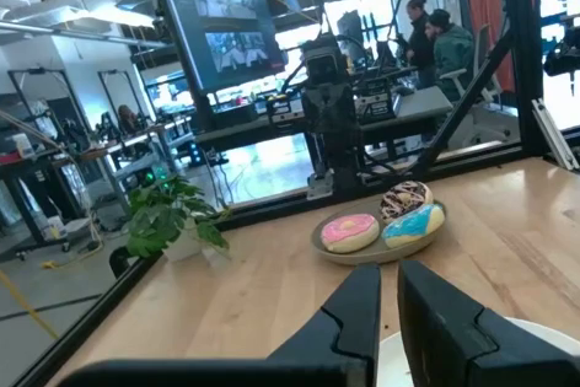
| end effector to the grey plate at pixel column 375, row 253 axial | 0.338 m. |
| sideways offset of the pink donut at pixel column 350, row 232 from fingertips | Left: 0.007 m. |
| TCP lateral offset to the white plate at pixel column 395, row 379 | Right: 0.028 m. |
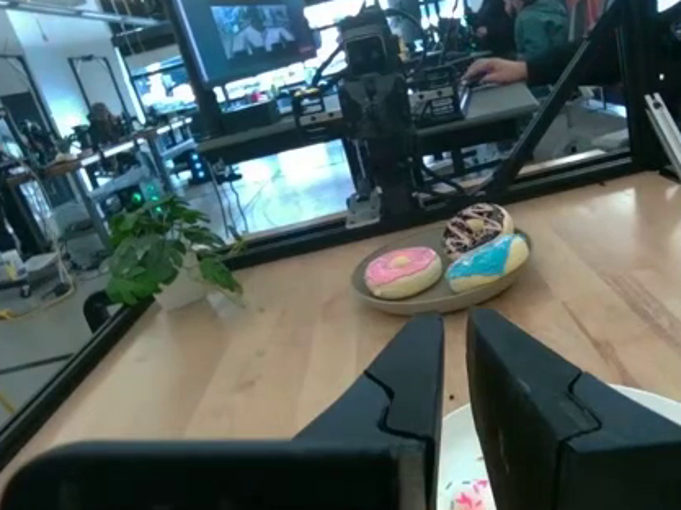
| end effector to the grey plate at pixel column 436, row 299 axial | 0.337 m. |
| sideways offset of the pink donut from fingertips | Left: 0.007 m. |
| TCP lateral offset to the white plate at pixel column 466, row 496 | Right: 0.027 m. |
